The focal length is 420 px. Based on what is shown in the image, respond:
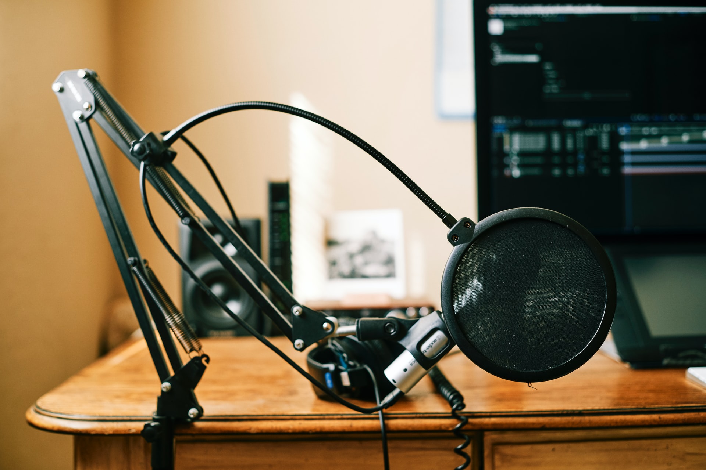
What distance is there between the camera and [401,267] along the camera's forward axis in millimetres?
1195

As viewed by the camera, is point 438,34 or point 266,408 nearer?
point 266,408

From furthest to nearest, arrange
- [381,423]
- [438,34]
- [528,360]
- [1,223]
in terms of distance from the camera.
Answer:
[438,34] → [1,223] → [381,423] → [528,360]

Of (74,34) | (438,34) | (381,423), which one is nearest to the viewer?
(381,423)

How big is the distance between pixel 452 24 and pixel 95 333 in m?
1.32

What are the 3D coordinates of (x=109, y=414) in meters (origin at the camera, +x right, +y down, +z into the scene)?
(-0.31, 0.23, 0.53)

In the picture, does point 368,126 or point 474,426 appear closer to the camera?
point 474,426

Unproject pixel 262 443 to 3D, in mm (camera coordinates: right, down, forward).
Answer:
(-115, 265, 530)

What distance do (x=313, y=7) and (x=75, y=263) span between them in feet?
3.10

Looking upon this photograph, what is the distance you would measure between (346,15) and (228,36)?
35 cm

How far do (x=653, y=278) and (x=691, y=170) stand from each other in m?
0.22

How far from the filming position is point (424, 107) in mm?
1237

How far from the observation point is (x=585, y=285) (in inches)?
16.4

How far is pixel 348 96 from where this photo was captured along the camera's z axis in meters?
1.22

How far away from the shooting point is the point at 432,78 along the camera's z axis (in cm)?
124

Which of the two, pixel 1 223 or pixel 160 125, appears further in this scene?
pixel 160 125

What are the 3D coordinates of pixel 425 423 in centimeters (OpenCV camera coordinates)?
(9, 23, 51)

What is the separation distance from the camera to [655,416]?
521 mm

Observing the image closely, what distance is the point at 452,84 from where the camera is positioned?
1.24m

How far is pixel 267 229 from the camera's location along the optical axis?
3.31 ft

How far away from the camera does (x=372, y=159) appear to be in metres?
1.23

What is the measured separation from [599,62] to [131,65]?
3.86 ft

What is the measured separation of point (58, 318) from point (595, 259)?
1.08 metres
